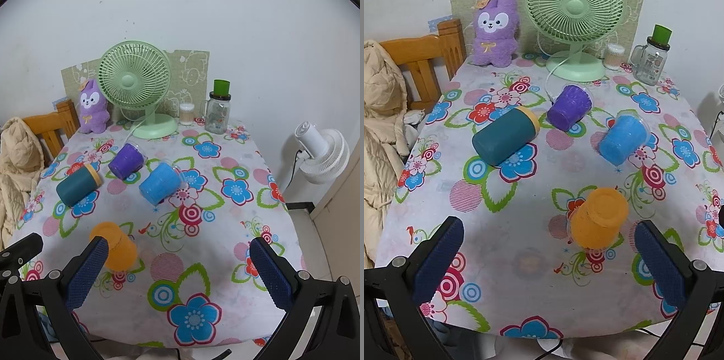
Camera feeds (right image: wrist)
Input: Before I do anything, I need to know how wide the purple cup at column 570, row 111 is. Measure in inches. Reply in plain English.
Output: I'd estimate 2.5 inches.
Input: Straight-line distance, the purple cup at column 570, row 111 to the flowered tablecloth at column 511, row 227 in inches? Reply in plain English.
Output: They're about 8.7 inches apart.
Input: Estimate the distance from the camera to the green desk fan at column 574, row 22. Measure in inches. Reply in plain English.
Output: 14.2 inches or so.
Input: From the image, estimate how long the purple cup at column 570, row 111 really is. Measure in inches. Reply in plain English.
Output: Approximately 3.6 inches.
